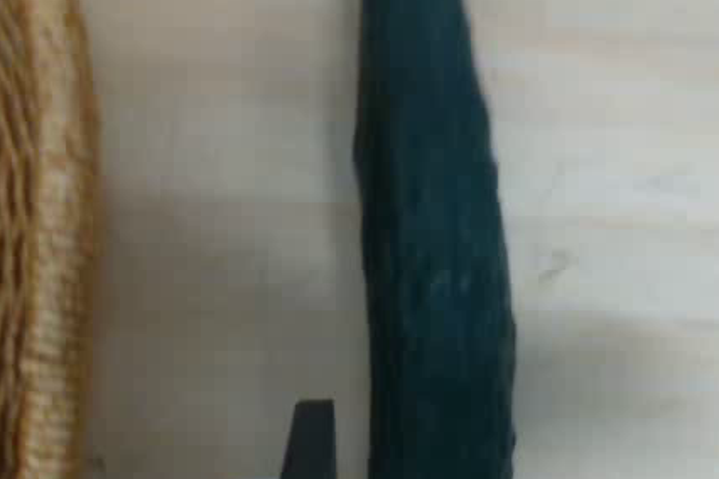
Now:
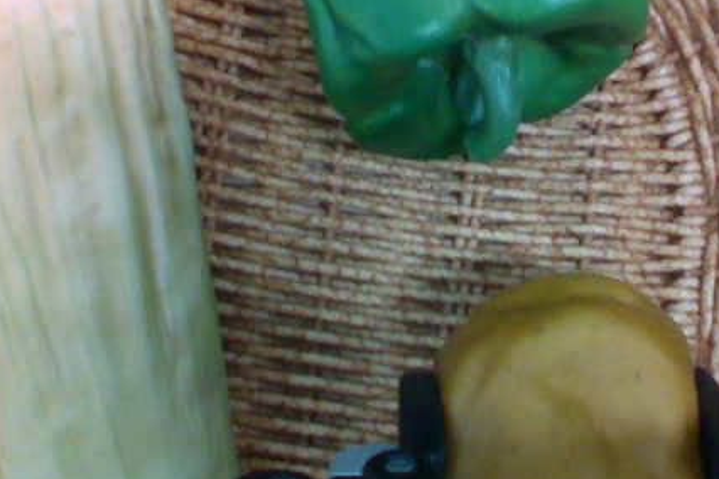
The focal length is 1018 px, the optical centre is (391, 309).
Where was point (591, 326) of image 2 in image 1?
out of view
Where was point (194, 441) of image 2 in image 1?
out of view
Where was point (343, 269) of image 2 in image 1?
out of view
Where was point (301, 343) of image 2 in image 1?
out of view
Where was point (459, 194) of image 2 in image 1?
out of view
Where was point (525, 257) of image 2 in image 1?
out of view
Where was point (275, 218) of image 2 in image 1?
out of view
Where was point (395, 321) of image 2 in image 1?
out of view
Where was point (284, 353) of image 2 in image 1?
out of view
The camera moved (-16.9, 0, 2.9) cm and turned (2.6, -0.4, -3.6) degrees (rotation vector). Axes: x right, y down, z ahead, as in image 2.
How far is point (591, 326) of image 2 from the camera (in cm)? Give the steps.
Match in image 1: out of view, so can't triangulate
Depth by eye ~ 17.4 cm
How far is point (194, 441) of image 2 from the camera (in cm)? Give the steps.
Match in image 1: out of view, so can't triangulate
Depth by eye ~ 18.8 cm
